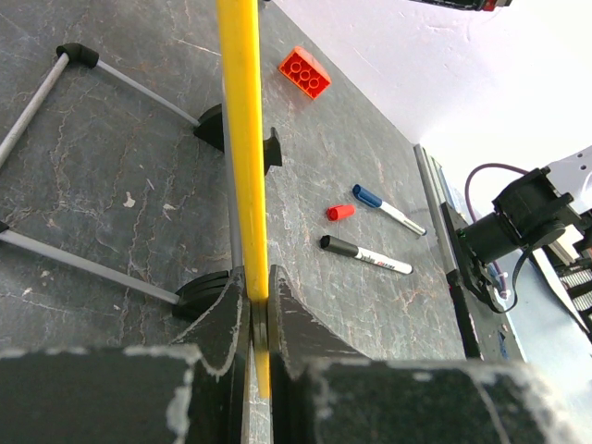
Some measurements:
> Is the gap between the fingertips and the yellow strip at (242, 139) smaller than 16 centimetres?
Yes.
